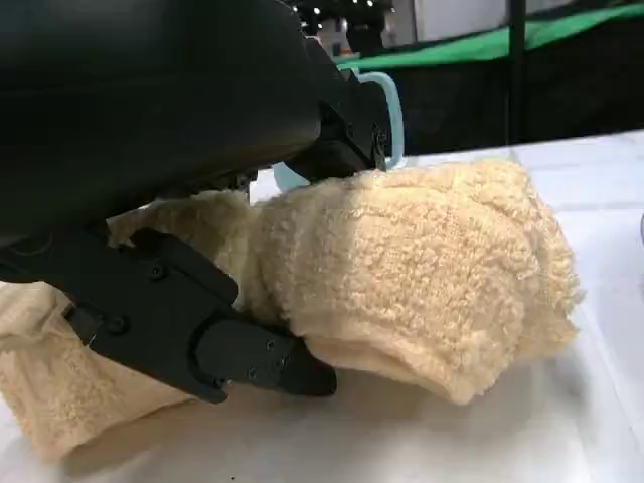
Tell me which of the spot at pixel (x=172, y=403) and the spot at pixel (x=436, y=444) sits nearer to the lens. The spot at pixel (x=436, y=444)
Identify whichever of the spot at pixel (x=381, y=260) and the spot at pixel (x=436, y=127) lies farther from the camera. The spot at pixel (x=436, y=127)
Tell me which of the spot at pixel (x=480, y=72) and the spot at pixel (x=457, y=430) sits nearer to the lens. The spot at pixel (x=457, y=430)
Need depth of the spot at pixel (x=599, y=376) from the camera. 11.6 cm
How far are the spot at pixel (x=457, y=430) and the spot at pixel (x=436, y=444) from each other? 0.8 cm
